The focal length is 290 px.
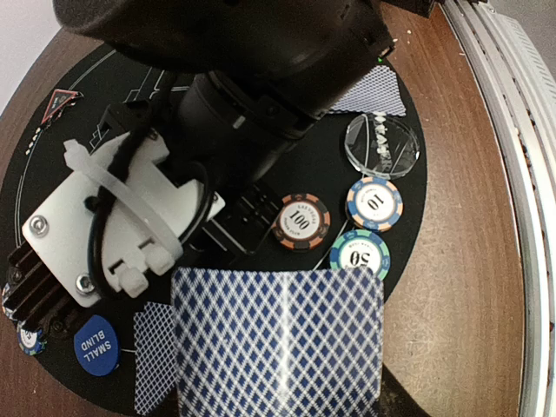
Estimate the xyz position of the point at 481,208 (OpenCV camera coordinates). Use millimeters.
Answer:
(159, -8, 200)

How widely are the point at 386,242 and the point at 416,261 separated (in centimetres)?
2.7

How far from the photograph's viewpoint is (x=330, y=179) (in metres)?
0.214

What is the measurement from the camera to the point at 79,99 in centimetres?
28.2

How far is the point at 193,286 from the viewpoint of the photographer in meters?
0.060

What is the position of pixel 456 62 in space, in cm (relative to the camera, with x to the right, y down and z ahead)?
(19.3, -17.4, 26.0)

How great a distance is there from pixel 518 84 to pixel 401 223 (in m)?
0.256

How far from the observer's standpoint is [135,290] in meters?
0.086

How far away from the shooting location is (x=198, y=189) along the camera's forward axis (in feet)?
0.392

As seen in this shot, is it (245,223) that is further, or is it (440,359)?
(440,359)

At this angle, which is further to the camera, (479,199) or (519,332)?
(479,199)

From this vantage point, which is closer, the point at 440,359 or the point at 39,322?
the point at 39,322

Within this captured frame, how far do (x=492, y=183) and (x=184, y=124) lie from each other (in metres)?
0.238

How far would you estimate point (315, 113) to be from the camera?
0.114 meters

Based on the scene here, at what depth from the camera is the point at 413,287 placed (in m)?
0.185

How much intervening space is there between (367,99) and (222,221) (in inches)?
7.06

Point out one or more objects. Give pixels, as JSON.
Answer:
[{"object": "clear disc", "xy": [381, 146]}]

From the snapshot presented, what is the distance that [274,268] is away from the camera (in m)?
0.195
